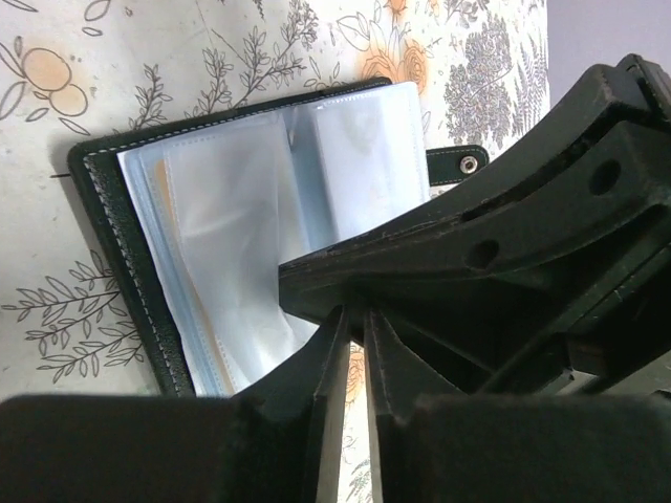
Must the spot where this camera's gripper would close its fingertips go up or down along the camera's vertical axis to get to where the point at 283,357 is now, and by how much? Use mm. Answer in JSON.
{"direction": "down", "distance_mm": 22}

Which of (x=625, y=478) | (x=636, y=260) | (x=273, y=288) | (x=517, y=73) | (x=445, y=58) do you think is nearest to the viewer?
(x=625, y=478)

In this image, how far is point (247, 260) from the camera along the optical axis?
15.9 centimetres

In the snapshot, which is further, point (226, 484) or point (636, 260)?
point (636, 260)

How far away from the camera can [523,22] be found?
41.2 cm

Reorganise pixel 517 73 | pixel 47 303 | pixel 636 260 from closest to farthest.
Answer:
pixel 636 260
pixel 47 303
pixel 517 73

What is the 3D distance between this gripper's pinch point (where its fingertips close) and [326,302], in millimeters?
11

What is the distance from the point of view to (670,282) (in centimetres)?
10.3

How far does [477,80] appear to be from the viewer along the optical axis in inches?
13.01

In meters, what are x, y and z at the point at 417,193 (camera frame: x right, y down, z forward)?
(0.040, -0.028, 0.217)

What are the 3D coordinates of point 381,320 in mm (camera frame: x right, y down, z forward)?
(13, 19, 126)

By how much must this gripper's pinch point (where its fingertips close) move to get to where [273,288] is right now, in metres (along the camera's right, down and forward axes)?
(-0.030, -0.006, 0.021)

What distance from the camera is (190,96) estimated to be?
0.143 m

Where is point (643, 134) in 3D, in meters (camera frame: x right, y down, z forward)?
(0.065, -0.025, 0.091)

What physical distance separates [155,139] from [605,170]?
0.381 feet

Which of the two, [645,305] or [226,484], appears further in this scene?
[645,305]

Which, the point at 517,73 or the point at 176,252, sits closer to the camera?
the point at 176,252

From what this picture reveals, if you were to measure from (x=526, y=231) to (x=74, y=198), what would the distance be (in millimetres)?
113

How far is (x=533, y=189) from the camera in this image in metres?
0.115

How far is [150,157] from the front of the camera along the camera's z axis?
0.422ft

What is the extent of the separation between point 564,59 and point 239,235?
21.71 inches

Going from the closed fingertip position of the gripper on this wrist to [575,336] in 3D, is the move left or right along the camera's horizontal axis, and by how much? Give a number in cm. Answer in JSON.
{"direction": "right", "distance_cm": 5.6}

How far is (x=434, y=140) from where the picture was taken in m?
0.280

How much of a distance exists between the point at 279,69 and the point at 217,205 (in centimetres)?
6.1

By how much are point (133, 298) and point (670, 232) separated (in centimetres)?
13.1

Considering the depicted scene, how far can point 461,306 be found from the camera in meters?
0.135
